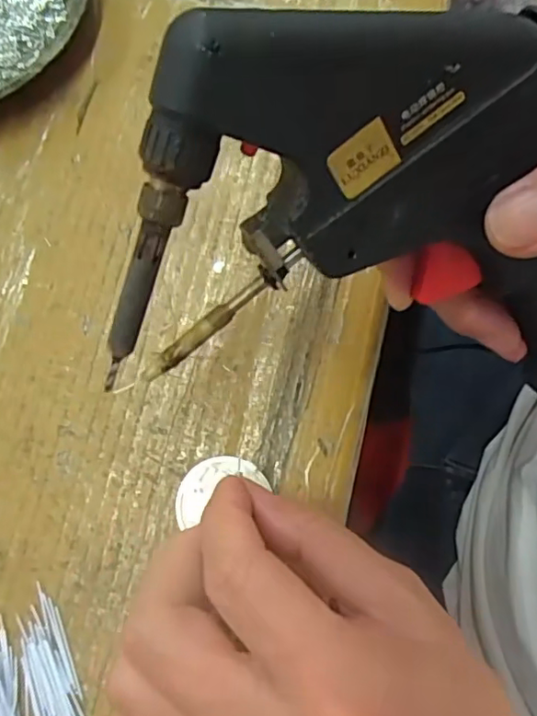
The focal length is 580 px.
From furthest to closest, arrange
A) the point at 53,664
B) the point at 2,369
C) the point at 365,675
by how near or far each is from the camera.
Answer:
1. the point at 2,369
2. the point at 53,664
3. the point at 365,675

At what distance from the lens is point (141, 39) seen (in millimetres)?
277

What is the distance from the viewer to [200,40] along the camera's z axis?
128mm

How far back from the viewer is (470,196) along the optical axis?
168 mm

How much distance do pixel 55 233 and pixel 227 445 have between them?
12.3 centimetres

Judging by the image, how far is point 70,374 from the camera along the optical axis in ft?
0.801

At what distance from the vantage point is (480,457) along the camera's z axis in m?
0.387

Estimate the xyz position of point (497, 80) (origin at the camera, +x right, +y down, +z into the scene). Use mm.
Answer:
(58, -70, 152)

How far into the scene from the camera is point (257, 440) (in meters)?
0.237

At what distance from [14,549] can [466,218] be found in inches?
8.24

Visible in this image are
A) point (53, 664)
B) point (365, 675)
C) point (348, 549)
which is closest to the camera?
point (365, 675)

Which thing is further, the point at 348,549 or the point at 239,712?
the point at 348,549

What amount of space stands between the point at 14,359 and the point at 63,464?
5.2cm

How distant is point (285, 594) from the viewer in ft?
0.512

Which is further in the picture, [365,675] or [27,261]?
[27,261]

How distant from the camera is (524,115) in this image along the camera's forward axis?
0.159m

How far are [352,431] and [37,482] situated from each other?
0.133 metres

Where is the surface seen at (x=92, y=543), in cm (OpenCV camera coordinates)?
(-7.2, 7.6, 23.0)

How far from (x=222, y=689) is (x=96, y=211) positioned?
20.0 centimetres

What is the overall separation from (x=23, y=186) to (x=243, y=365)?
13.3 centimetres

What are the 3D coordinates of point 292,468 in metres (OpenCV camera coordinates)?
(0.009, 0.045, 0.234)

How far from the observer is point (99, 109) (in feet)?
0.882
